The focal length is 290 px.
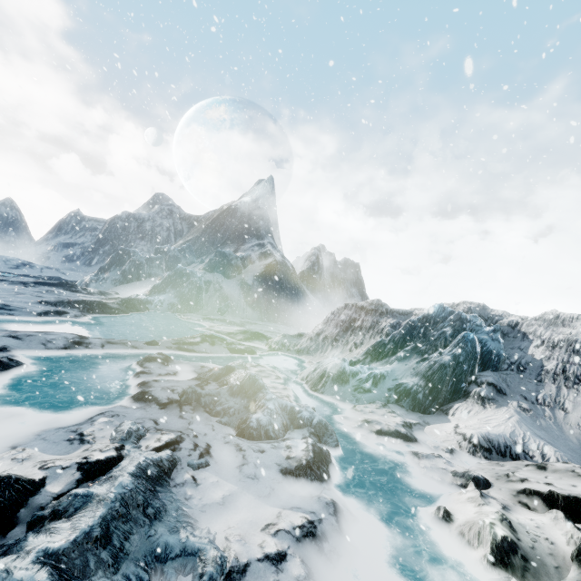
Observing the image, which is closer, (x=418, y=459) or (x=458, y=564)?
(x=458, y=564)

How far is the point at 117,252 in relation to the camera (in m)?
47.1

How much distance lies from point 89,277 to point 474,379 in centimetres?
4708

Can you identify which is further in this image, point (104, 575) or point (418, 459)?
point (418, 459)

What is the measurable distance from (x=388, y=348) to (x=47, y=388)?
1513 centimetres

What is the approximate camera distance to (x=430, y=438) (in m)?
10.0

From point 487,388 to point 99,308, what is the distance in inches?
1067

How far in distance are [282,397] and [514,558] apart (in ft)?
24.5

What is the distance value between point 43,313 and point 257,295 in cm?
2740

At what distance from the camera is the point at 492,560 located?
15.6 ft

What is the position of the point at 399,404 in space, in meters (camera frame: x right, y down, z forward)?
(4.67, 4.87, 12.41)

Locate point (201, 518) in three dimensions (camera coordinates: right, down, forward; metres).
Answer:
(-1.42, 3.67, 4.67)

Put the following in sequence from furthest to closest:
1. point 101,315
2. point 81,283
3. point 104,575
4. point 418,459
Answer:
point 81,283 → point 101,315 → point 418,459 → point 104,575

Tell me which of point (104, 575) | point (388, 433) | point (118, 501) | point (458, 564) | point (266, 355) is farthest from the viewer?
point (266, 355)

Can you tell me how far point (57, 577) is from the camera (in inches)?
121

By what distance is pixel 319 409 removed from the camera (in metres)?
11.6

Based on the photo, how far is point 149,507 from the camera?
431 cm

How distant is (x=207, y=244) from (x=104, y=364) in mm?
50428

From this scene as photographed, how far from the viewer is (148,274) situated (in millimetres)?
47844

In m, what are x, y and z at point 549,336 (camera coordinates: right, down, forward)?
(12.57, 2.22, 14.09)

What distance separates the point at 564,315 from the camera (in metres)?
14.4

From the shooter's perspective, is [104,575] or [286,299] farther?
[286,299]

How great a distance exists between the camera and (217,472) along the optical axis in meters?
5.87
